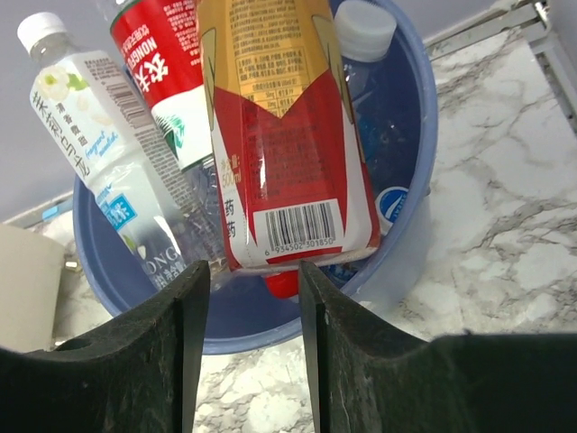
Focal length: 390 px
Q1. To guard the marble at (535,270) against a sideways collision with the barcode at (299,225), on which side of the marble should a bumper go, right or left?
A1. left

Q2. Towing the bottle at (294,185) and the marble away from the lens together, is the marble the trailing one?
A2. no

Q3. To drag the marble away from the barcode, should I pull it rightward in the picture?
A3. yes

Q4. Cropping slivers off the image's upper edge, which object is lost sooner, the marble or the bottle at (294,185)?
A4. the bottle

